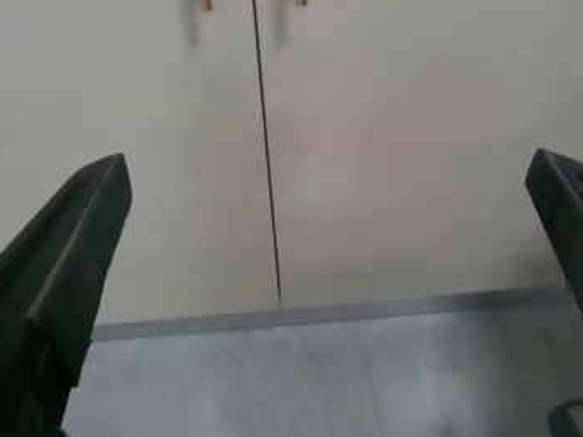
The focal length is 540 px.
The camera depth at the point at (x=27, y=185) is 594 millimetres.
Of the two, the point at (x=438, y=42) and the point at (x=382, y=363), the one nearest the camera is the point at (x=438, y=42).
In terms of distance to the camera, between the point at (x=227, y=116) and the point at (x=253, y=436) the larger belongs to the point at (x=253, y=436).
The vector from the point at (x=27, y=185) to the point at (x=253, y=436) has a length of 430 millimetres.
Along the camera's viewing axis, the point at (x=410, y=320) is 824 millimetres out.
The point at (x=299, y=357) has a depth from the camera of 787 millimetres.
